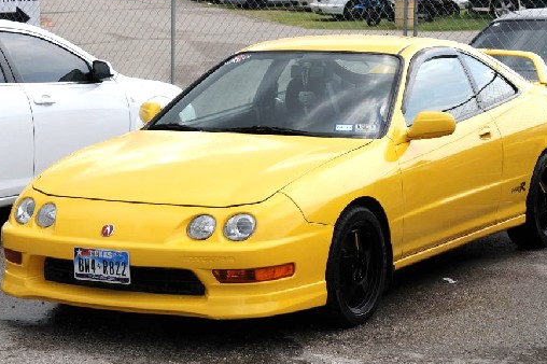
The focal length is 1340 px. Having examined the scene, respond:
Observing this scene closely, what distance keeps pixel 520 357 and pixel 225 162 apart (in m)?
1.72

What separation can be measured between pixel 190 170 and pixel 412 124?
4.19 ft

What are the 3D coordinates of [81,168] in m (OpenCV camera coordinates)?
(-0.98, -0.07, 6.79)

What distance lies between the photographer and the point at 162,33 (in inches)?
920

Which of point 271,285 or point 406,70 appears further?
point 406,70

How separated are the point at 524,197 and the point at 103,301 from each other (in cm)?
317

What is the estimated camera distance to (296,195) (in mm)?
6250

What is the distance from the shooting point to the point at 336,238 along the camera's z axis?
636 centimetres

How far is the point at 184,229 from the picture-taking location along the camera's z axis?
20.0ft

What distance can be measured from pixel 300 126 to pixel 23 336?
185 centimetres

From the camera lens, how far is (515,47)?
1241 centimetres

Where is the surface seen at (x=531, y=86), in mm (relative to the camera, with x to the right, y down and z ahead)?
(1674, -619, 8691)

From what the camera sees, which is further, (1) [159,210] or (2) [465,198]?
(2) [465,198]

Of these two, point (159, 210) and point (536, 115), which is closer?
point (159, 210)

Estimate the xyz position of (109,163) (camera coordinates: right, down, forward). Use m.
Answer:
(-0.84, -0.10, 6.82)

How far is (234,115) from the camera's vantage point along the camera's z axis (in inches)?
292

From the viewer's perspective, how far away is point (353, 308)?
662 centimetres

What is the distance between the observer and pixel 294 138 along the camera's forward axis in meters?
7.04

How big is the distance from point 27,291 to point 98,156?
2.95 ft

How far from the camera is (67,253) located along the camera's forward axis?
245 inches

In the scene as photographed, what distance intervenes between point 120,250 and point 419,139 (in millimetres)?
1882
